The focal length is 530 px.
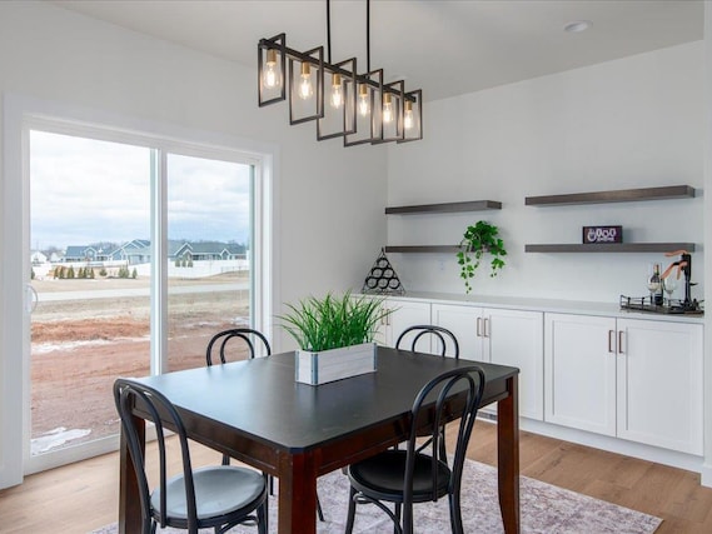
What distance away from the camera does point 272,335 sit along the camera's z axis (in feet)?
14.0

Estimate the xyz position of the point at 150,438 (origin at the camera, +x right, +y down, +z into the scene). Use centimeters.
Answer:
(-141, 118, 362)

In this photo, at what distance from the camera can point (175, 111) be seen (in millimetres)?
3624

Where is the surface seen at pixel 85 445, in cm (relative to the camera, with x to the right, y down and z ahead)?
(-170, 113, 331)

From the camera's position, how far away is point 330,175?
15.6ft

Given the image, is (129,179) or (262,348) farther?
(262,348)

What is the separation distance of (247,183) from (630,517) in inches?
131

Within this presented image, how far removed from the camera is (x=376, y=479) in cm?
202

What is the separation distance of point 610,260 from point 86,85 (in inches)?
148

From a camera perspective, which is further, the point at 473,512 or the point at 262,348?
the point at 262,348

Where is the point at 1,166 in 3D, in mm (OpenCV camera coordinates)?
(-1939, -548, 2864)

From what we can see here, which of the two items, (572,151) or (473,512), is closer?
(473,512)

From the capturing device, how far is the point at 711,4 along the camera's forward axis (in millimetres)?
2982

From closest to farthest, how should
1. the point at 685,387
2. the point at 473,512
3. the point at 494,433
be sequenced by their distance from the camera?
1. the point at 473,512
2. the point at 685,387
3. the point at 494,433

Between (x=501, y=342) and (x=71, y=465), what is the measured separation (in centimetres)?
299

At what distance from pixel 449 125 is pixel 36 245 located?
350cm

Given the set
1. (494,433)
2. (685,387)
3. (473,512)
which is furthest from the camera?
(494,433)

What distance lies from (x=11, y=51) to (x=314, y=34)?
178cm

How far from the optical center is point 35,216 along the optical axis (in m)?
3.12

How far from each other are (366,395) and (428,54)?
2.79m

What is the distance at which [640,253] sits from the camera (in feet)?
12.6

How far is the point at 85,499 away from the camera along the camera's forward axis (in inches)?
109

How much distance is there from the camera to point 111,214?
3.45m
